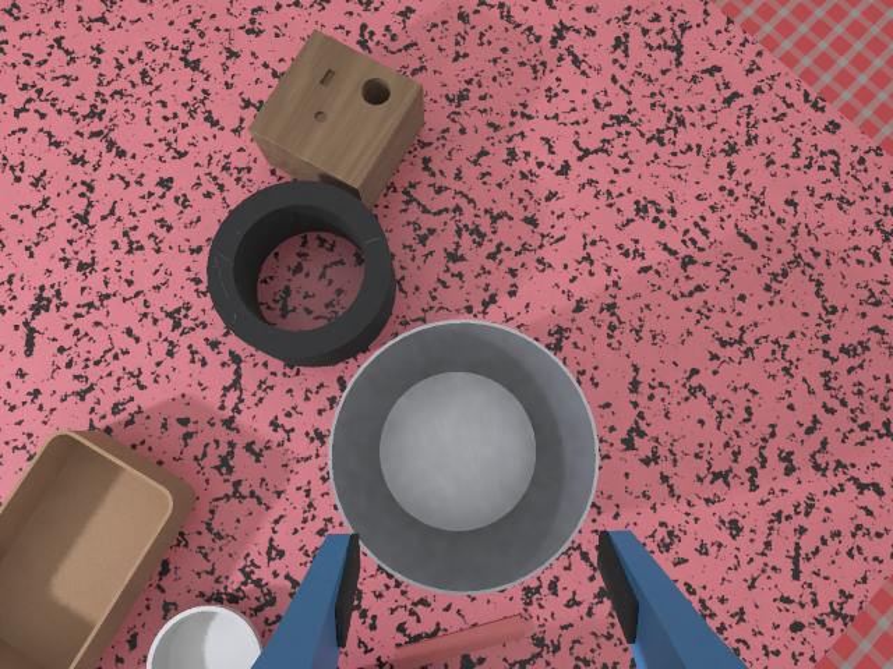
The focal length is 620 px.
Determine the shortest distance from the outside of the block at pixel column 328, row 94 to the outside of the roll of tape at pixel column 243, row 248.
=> 0.5 cm.
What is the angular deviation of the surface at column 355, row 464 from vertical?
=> 11°.
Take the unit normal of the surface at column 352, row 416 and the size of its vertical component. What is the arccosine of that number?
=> 83°.
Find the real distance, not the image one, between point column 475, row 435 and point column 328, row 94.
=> 22.9 cm.
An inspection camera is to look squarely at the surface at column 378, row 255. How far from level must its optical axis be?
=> 90°.
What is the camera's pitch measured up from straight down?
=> 10°.
